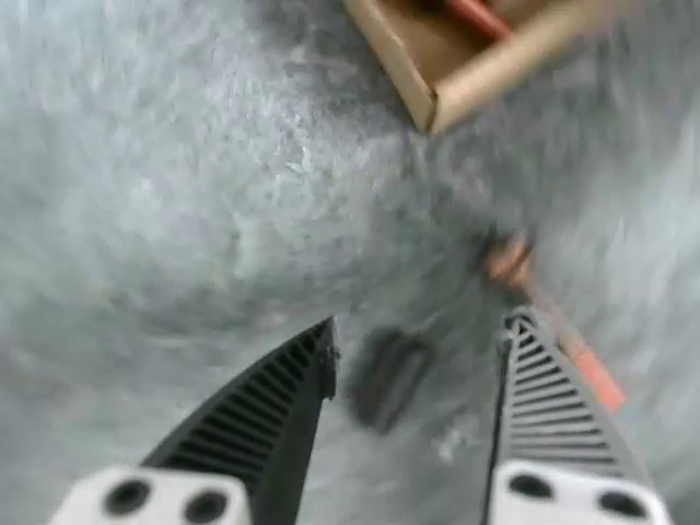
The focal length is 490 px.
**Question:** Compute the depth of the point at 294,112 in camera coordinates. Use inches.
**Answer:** 8.2 in

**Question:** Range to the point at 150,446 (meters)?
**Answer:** 0.215 m

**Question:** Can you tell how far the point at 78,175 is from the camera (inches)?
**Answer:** 8.6 in

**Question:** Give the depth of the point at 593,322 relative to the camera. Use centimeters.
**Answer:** 19.9 cm

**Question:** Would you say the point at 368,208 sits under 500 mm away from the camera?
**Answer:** yes

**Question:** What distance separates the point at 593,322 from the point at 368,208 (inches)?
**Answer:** 4.0 in

